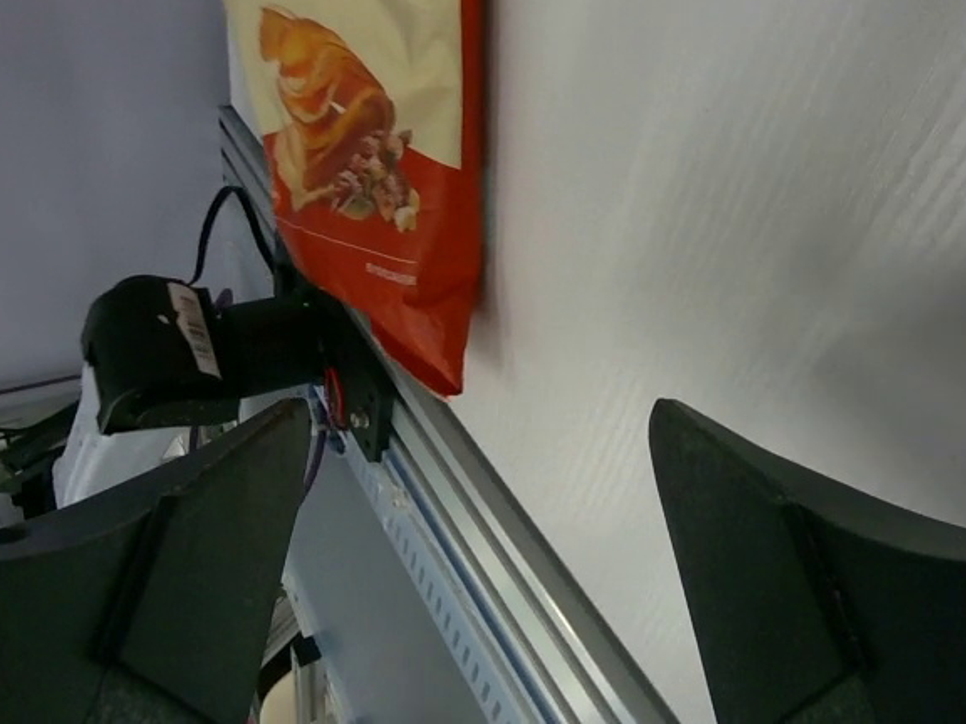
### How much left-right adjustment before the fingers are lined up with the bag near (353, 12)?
Roughly 4.7 cm to the left for the bag near (353, 12).

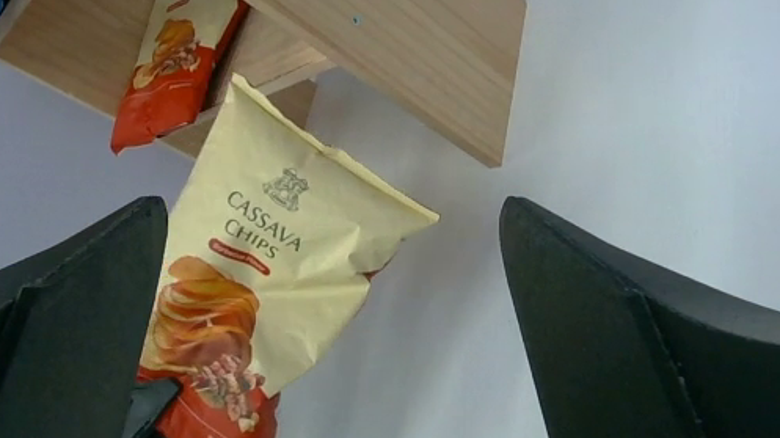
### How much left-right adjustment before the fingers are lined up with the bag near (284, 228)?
Roughly 3.5 cm to the left for the bag near (284, 228).

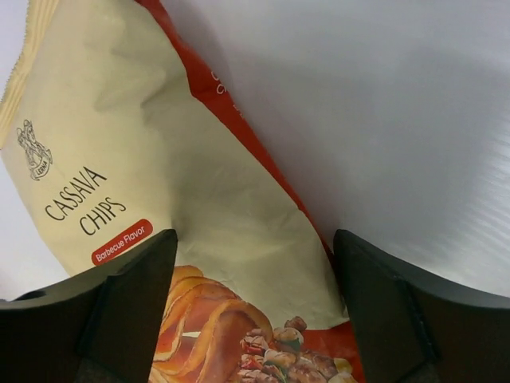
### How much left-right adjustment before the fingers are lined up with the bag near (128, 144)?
Roughly 5.3 cm to the left for the bag near (128, 144).

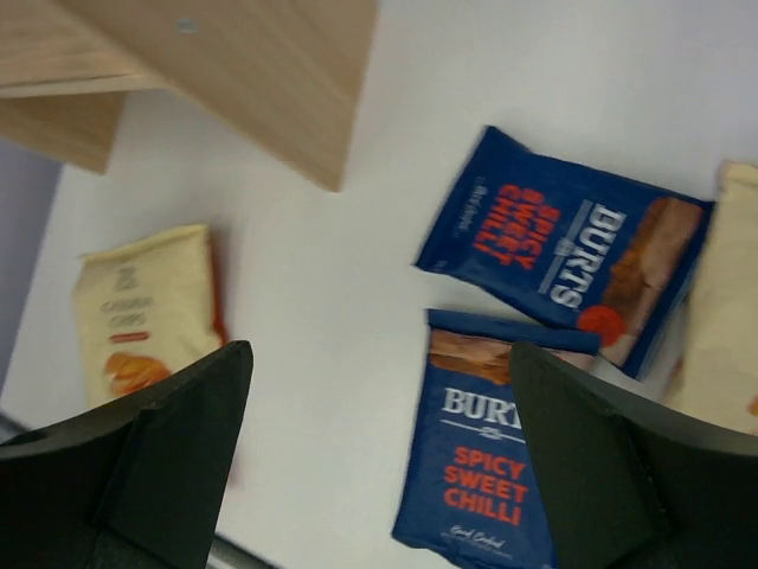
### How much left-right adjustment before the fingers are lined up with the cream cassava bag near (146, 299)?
Roughly 24.6 cm to the left for the cream cassava bag near (146, 299).

